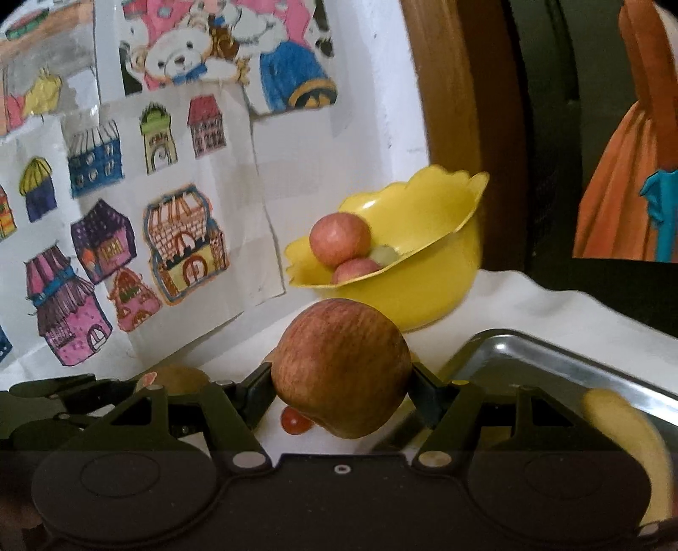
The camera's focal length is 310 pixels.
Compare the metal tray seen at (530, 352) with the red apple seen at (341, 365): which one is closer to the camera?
the red apple

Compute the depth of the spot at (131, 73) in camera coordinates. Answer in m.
about 0.190 m

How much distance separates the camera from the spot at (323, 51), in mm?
about 314 mm

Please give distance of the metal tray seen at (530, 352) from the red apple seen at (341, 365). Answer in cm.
about 21.8 cm

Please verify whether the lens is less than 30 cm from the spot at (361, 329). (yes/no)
yes

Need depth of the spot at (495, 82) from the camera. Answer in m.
about 0.341 m

